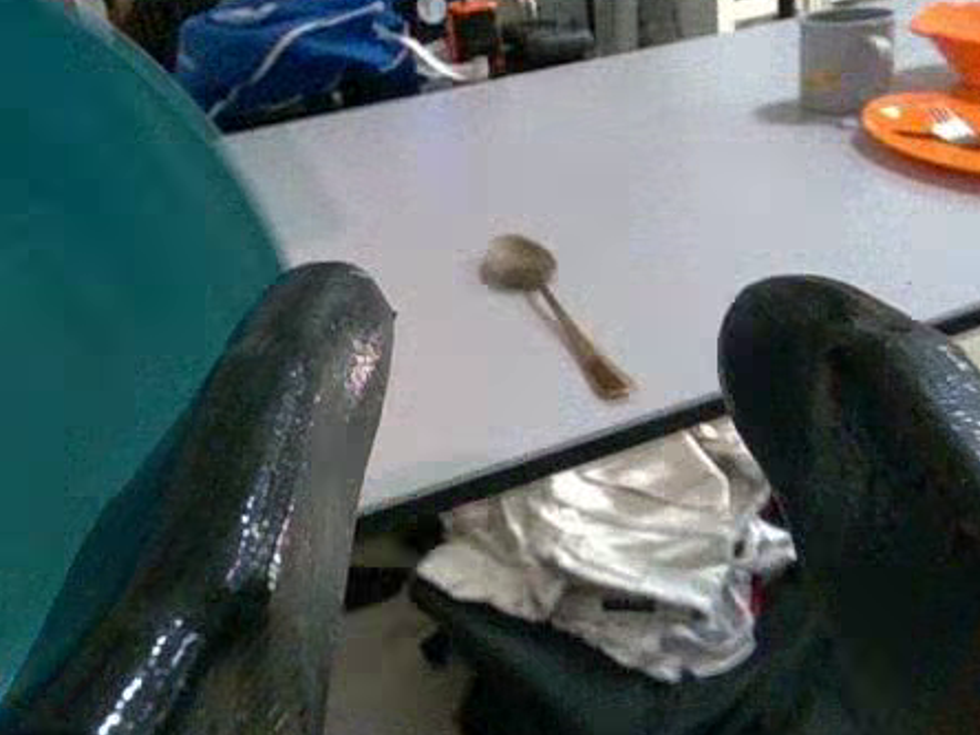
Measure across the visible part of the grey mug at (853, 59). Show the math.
Actual size ≈ 7.5 cm
Endpoints: (800, 59), (895, 59)
Size in pixels = 895 − 800 = 95 px
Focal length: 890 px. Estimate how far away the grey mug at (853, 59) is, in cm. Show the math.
Distance from the camera = focal length × actual size ÷ size in pixels = 890 × 7.5 ÷ 95 = 70.3 cm
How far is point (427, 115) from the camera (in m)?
0.93
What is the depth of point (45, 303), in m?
0.18
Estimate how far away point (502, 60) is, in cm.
111.8
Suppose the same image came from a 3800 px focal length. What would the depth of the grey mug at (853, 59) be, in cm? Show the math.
Distance from the camera = focal length × actual size ÷ size in pixels = 3800 × 7.5 ÷ 95 = 300.0 cm
